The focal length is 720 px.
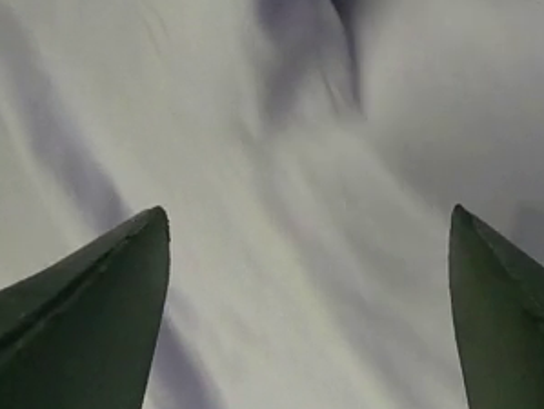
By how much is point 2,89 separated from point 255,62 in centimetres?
13.0

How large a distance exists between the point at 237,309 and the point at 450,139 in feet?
0.36

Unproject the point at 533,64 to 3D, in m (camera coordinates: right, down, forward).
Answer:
(0.055, -0.029, 0.144)

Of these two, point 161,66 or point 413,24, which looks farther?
point 161,66

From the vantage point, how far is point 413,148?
172mm

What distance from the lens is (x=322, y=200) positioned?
0.20 m

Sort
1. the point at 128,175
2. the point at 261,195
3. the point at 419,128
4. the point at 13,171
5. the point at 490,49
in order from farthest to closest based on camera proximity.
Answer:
1. the point at 13,171
2. the point at 128,175
3. the point at 261,195
4. the point at 419,128
5. the point at 490,49

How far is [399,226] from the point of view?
186 mm

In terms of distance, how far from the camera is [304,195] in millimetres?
203

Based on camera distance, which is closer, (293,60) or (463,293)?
(463,293)

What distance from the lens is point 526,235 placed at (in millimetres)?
164

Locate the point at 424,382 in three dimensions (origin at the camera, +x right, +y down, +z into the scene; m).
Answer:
(0.044, 0.050, 0.206)

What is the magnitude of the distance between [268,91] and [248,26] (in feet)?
0.06

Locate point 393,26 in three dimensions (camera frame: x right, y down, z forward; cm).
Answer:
(2.8, -4.1, 16.1)

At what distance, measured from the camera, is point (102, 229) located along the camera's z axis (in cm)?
27.6

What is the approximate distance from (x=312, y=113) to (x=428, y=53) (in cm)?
4.0

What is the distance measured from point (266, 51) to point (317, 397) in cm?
11.7

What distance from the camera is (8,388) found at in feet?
0.27

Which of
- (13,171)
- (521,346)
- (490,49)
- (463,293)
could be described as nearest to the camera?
(521,346)

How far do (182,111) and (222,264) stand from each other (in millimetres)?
53

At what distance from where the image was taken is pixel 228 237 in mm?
232

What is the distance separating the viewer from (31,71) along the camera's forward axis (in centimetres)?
26.0

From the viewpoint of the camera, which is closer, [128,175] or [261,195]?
[261,195]
